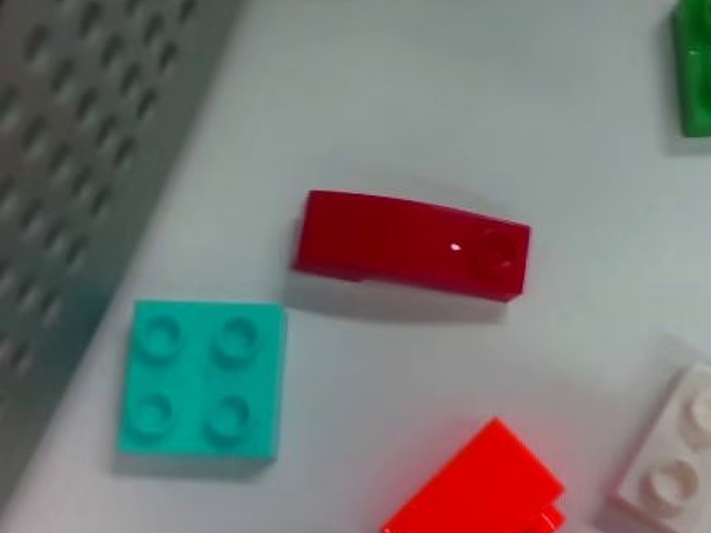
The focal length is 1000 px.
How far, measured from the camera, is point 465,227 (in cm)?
20.8

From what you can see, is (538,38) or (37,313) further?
(538,38)

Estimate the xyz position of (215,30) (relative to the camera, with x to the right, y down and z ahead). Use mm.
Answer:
(-30, -51, 216)

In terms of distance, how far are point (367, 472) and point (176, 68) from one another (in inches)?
3.55

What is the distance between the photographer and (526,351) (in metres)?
0.21

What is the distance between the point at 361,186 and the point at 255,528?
0.08 metres

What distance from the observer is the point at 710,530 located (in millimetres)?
199

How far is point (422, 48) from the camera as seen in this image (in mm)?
231

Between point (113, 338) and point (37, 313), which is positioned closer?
point (37, 313)

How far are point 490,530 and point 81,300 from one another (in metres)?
0.09

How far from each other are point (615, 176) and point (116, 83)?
108 millimetres

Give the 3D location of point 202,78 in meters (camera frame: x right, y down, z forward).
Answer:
(-0.033, -0.041, 0.218)

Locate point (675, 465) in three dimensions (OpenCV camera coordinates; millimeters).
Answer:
(62, 38, 194)

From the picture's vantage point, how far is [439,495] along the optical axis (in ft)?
0.63

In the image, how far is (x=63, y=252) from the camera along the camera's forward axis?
0.18 meters

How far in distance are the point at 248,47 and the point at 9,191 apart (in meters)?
0.09

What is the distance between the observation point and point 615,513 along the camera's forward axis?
0.20 m

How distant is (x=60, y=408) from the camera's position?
215mm

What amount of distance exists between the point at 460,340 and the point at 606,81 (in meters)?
0.07

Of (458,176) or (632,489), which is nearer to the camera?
(632,489)

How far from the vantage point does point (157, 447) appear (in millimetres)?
205
